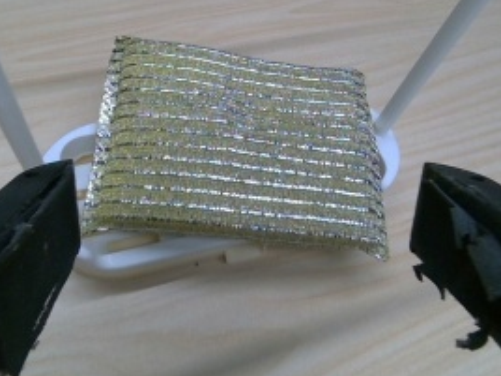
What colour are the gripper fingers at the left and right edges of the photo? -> Black
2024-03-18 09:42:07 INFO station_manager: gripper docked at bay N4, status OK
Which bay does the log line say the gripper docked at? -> Bay N4
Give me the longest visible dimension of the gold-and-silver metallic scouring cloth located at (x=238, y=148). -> 0.126 m
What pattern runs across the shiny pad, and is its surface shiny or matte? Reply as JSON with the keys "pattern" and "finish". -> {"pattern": "stripes", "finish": "shiny"}
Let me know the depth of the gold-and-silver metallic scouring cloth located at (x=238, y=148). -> 0.169 m
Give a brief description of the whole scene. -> A shiny gold-and-silver scouring pad rests on a white plastic holder on a light wood-grain surface. Black gripper fingers reach in from both sides, and pale rods slant in at the upper left and upper right.
